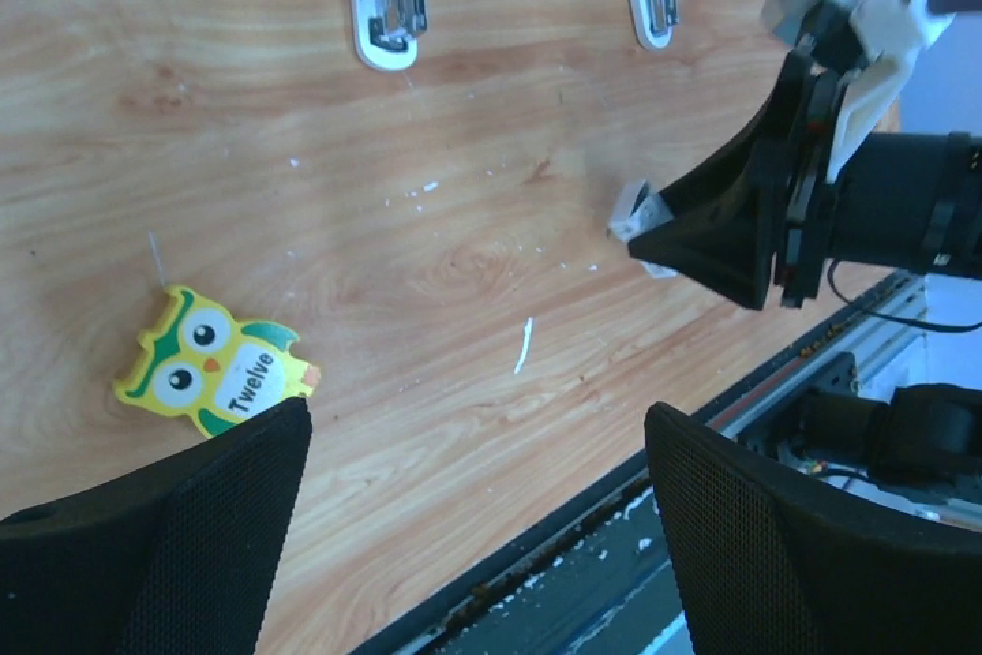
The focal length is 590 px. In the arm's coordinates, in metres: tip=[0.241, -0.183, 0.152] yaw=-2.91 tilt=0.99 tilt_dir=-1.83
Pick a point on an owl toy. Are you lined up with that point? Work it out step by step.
Owl toy: at (216, 363)
Spot straight below the gripper: (305, 361)
Offset right in the picture ≈ -0.037 m
Offset up in the picture ≈ 0.001 m
Picture right, in the arm's axes = (cos(yaw), sin(yaw)) = (cos(-2.91), sin(-2.91)) = (-0.973, -0.230)
Picture up, in the arm's axes = (-sin(yaw), cos(yaw)) = (0.230, -0.973)
Move = offset right · picture right + offset up · picture up = -0.037 · (-0.973, -0.230) + 0.001 · (0.230, -0.973) = (0.036, 0.008) m
New position = tip + move = (0.241, -0.183) + (0.036, 0.008) = (0.277, -0.175) m
Distance to move = √(0.036² + 0.008²) = 0.037 m
Lined up (within 0.02 m)? 0.037 ≥ 0.02, so no
